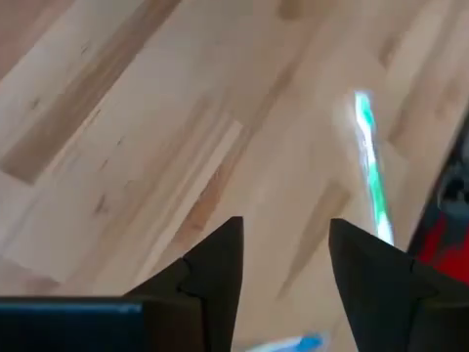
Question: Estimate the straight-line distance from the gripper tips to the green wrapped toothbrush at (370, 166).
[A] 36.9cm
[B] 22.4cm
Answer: B

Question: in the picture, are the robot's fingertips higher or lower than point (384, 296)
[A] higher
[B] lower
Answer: A

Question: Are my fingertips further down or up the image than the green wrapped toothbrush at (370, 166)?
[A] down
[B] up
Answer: A

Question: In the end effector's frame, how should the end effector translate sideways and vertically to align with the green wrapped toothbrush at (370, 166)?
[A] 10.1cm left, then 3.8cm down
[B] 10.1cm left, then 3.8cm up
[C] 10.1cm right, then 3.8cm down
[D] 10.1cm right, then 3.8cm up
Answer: C

